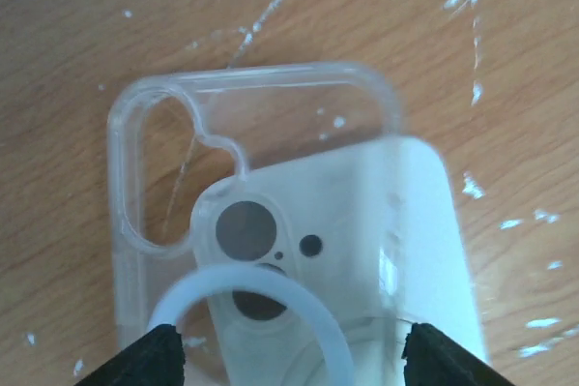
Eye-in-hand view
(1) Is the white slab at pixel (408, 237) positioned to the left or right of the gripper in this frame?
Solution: Right
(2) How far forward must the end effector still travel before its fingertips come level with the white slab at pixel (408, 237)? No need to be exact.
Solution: 21mm
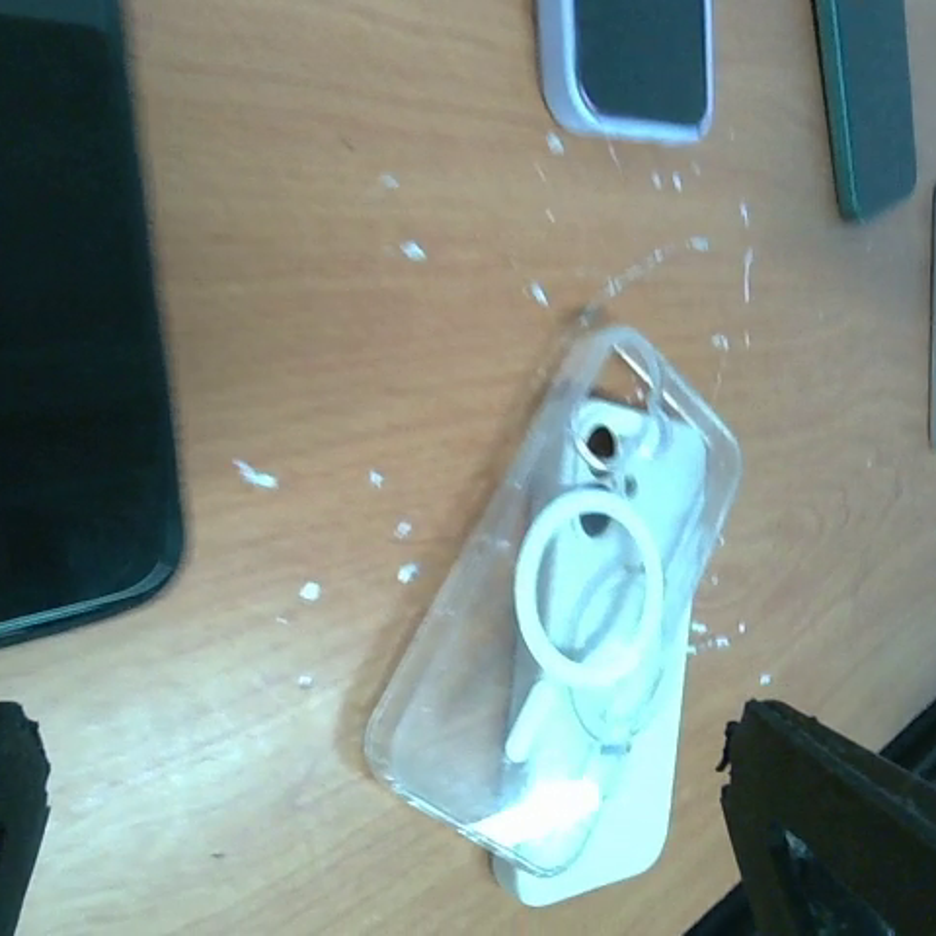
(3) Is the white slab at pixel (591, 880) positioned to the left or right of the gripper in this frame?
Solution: Right
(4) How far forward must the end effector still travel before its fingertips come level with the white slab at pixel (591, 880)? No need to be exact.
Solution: 90mm
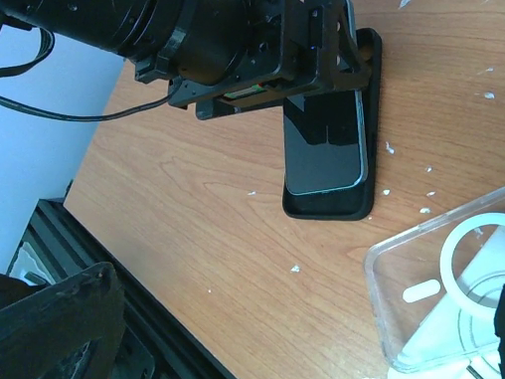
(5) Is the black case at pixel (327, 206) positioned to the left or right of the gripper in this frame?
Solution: Right
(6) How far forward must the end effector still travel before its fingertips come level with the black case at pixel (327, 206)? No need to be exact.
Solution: 170mm
